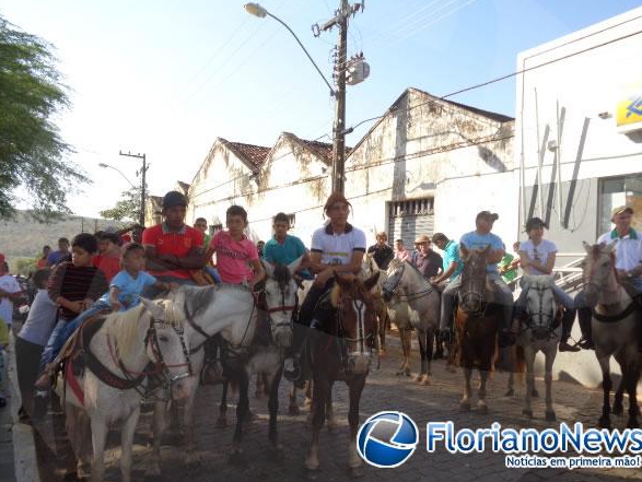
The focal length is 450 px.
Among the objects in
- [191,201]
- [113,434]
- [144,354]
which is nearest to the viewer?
[144,354]

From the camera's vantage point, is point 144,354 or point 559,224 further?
point 559,224

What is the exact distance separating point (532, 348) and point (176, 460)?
13.6 feet

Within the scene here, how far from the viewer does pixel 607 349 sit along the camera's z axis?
5.02 m

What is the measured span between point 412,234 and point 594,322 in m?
7.25

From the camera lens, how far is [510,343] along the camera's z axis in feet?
18.5

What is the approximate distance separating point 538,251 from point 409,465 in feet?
11.2

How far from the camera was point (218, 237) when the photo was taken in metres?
4.88

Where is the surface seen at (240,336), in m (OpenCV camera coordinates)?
(-0.72, 0.84, 4.02)

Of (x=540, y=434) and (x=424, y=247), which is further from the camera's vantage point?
(x=424, y=247)

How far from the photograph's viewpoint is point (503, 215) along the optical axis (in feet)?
31.1

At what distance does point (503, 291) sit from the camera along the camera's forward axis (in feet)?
18.7

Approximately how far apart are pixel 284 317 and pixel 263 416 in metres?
1.92

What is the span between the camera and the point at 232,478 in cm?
375

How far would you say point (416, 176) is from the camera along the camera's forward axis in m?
12.0

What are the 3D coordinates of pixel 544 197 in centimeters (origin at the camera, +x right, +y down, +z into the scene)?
(405, -79, 820)

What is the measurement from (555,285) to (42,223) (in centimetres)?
1663

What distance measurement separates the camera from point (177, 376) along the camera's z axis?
3.08 meters

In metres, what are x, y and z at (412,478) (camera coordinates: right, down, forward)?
(0.76, 1.97, 3.76)

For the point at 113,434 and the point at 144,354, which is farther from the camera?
the point at 113,434

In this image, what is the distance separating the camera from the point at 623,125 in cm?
618

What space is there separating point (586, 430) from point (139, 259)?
15.9 ft

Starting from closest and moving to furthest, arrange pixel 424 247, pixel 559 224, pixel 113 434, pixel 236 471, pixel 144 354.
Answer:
pixel 144 354
pixel 236 471
pixel 113 434
pixel 559 224
pixel 424 247
